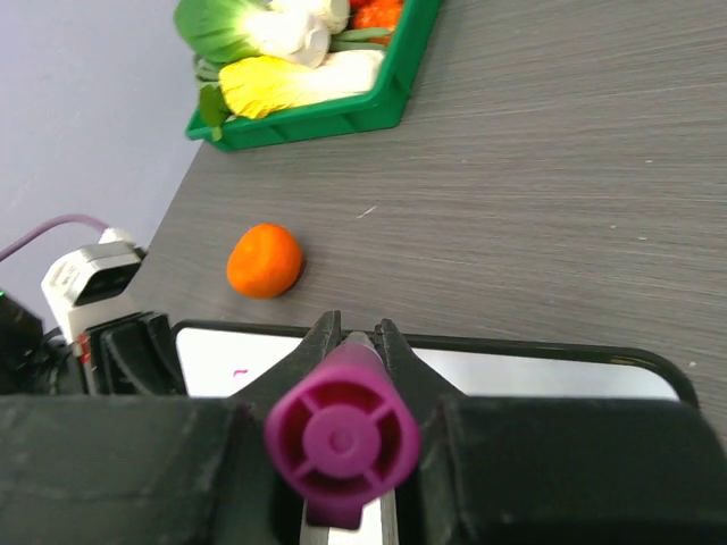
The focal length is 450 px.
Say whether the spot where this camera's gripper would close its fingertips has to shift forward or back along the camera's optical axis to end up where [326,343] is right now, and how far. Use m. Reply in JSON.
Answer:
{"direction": "back", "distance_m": 0.036}

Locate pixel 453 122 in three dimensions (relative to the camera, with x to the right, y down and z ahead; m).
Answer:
(0.090, -0.152, 0.450)

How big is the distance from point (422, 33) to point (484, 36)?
7.3cm

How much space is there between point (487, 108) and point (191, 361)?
13.78 inches

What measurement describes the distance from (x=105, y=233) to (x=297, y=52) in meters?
0.269

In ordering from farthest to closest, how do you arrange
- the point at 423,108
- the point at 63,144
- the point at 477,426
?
the point at 63,144 → the point at 423,108 → the point at 477,426

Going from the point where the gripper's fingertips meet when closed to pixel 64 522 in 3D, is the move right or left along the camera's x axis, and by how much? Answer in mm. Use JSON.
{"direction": "left", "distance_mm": 17}

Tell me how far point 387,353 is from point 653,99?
0.357 m

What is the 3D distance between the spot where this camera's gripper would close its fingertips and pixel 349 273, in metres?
0.301

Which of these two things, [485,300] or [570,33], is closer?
[485,300]

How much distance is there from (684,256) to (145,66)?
776mm

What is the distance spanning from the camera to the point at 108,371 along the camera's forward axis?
31.3 centimetres

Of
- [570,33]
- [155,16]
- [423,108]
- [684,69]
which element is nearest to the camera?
[684,69]

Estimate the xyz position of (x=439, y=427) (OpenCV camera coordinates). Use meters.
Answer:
(0.007, 0.015, 0.042)

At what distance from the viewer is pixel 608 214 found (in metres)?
0.328

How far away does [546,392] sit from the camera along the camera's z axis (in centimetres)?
17.8

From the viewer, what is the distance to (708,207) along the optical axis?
0.293 metres

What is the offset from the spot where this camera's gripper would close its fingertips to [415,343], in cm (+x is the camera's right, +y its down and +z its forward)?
(2.6, 1.5, 5.7)

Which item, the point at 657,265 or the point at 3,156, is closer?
the point at 657,265

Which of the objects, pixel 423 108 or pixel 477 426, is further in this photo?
pixel 423 108

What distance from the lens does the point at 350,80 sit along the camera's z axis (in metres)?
0.468

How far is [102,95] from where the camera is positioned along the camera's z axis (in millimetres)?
674

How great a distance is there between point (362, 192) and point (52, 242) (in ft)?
1.609

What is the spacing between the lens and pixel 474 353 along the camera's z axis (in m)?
0.192

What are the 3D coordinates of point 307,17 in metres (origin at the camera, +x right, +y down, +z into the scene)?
(-0.059, -0.261, 0.452)

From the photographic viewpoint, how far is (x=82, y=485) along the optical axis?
1.18 inches

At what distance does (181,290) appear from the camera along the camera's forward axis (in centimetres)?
61.0
